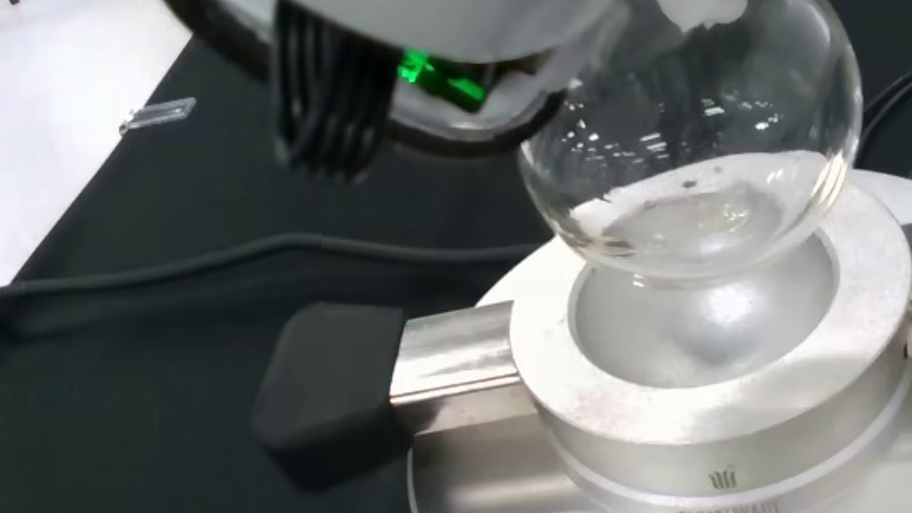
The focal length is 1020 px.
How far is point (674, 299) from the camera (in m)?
0.209
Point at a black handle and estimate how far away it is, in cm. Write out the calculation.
Location: (326, 421)
Endpoints: (257, 399), (390, 393)
Apparent size = sqrt((390 - 257)^2 + (399 - 393)^2) = 133 px
True size ≈ 2.9 cm
Distance from the camera = focal length * true size / apparent size = 1020 * 2.9 / 133 = 22.2 cm
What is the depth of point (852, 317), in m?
0.183
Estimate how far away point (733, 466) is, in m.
0.181
